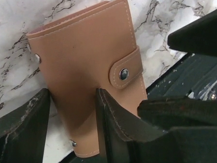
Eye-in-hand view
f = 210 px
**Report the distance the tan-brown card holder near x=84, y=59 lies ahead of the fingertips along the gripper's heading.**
Roughly 1.0 centimeters.

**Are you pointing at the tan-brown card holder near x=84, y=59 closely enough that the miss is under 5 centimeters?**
Yes.

